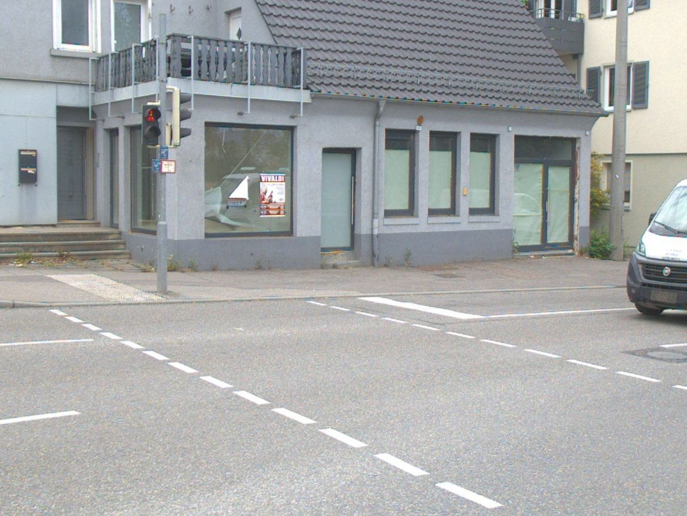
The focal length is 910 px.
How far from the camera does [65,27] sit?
66.4 feet

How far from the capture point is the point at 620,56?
23.8 meters

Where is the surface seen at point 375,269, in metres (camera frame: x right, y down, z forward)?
(0.70, 0.24, 19.78)

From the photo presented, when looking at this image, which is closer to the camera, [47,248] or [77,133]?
[47,248]

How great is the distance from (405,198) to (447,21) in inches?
219

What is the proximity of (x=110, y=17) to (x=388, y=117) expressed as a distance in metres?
6.72

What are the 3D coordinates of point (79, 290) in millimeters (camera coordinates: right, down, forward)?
(-4147, 481, 14281)

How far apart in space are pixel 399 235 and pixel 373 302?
18.4 ft

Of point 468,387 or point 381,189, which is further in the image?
point 381,189

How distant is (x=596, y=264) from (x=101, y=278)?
40.2 feet

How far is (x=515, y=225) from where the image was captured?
2263 centimetres

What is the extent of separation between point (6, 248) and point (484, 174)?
1105 centimetres

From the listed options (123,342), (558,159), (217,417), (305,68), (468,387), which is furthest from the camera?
(558,159)

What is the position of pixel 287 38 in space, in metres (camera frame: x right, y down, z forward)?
(-1.25, -4.59, 19.91)

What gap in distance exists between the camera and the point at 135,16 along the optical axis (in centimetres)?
2122

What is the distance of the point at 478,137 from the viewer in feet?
71.7

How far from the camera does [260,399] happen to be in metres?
7.57

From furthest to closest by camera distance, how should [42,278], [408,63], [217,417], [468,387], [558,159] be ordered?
[558,159], [408,63], [42,278], [468,387], [217,417]

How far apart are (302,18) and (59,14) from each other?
540cm

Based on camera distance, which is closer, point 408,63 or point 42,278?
point 42,278

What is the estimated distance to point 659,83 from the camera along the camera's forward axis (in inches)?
1096

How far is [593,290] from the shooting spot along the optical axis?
18405 mm

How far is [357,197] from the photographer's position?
65.7 ft
